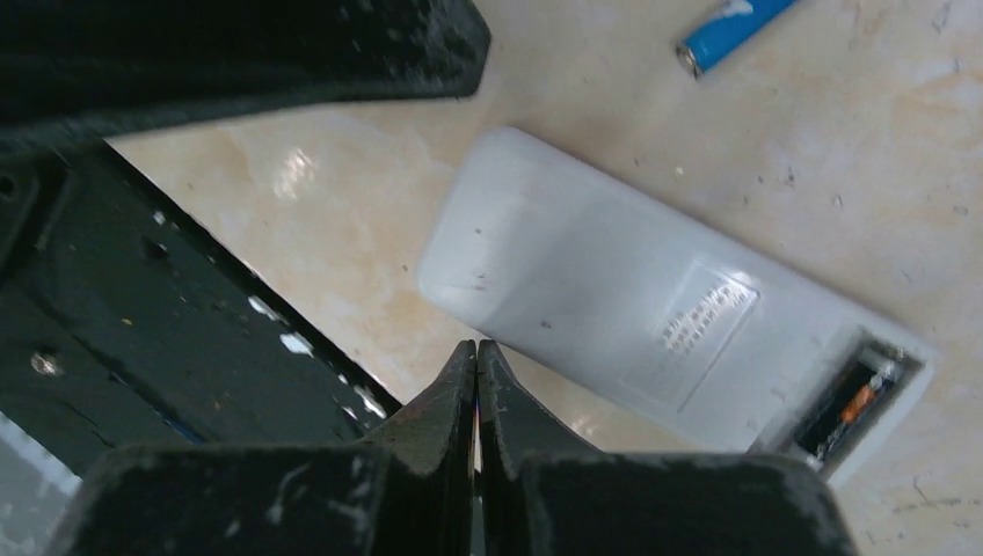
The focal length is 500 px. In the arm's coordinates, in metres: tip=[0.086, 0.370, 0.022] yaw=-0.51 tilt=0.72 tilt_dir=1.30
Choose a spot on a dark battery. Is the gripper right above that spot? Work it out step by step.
Dark battery: pixel (868, 377)
Spot straight below the gripper: (484, 341)
Gap right in the picture ≈ 0.104 m
Gap up in the picture ≈ 0.000 m
Picture right, in the arm's axes = (cos(yaw), sin(yaw)) = (cos(-0.51), sin(-0.51)) = (0.873, -0.488)
Picture up, in the arm's axes = (-sin(yaw), cos(yaw)) = (0.488, 0.873)
Move = gap right · picture right + gap up · picture up = 0.104 · (0.873, -0.488) + 0.000 · (0.488, 0.873) = (0.091, -0.051) m
Target = tip + move = (0.086, 0.370) + (0.091, -0.051) = (0.177, 0.319) m
Distance to move = √(0.091² + (-0.051)²) = 0.104 m
Lined up (within 0.02 m)? 0.104 ≥ 0.02, so no
